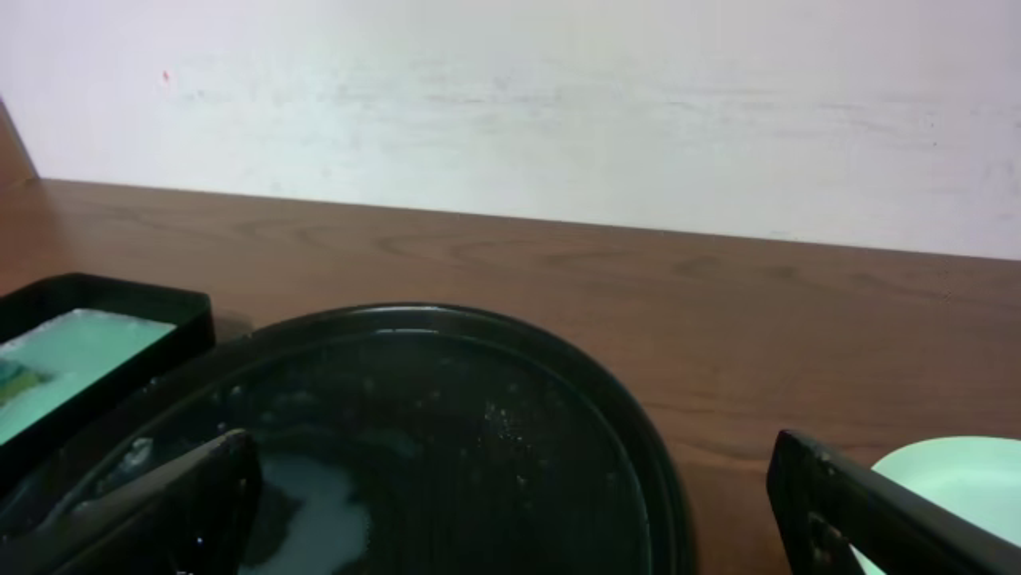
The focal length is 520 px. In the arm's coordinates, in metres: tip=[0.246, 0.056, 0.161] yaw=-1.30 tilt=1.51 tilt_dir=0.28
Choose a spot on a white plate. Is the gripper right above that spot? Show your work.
White plate: pixel (959, 470)
Going straight down, the gripper lands: below the image
Offset right in the image ≈ 0.231 m
Offset up in the image ≈ 0.131 m
Image right, in the arm's axes = (cos(yaw), sin(yaw)) = (cos(-1.30), sin(-1.30)) = (0.267, -0.964)
Image up, in the arm's axes = (-sin(yaw), cos(yaw)) = (0.964, 0.267)
Move = offset right × image right + offset up × image up = 0.231 × (0.267, -0.964) + 0.131 × (0.964, 0.267) = (0.188, -0.188) m
Goal = tip + move = (0.246, 0.056) + (0.188, -0.188) = (0.434, -0.132) m
Length of the move = √(0.188² + (-0.188)²) = 0.266 m
Lined up (within 0.02 m)? 0.266 ≥ 0.02, so no
